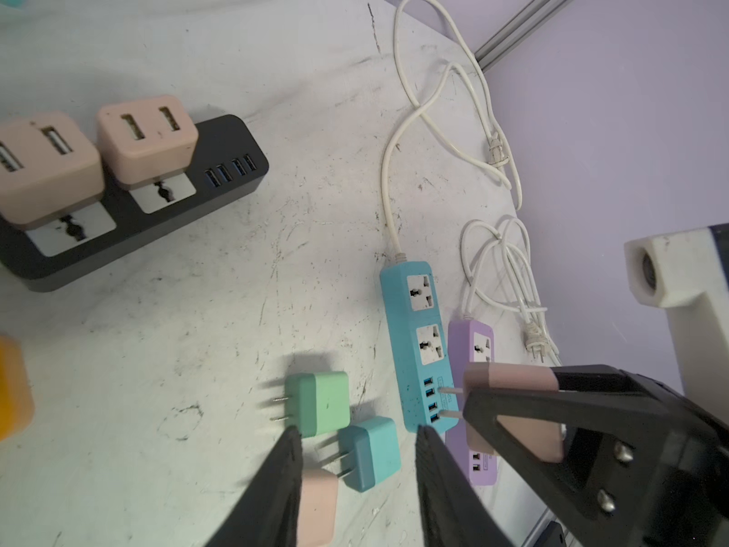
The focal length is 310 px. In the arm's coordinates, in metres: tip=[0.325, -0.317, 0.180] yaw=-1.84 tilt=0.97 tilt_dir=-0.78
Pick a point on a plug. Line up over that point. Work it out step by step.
Plug: at (29, 160)
Spot straight below the gripper: (227, 413)
Gap right in the picture ≈ -0.111 m
Gap up in the picture ≈ 0.100 m
Picture right, in the arm's axes = (cos(yaw), sin(yaw)) = (cos(-1.84), sin(-1.84)) = (-0.266, -0.964)
Picture up, in the arm's axes = (-sin(yaw), cos(yaw)) = (0.964, -0.266)
Move = gap right × picture right + gap up × picture up = -0.111 × (-0.266, -0.964) + 0.100 × (0.964, -0.266) = (0.126, 0.080) m
Target = tip + move = (0.325, -0.317) + (0.126, 0.080) = (0.451, -0.237) m
Length of the move = √(0.126² + 0.080²) = 0.149 m
Lined up before moving (within 0.02 m)? 0.149 ≥ 0.02, so no
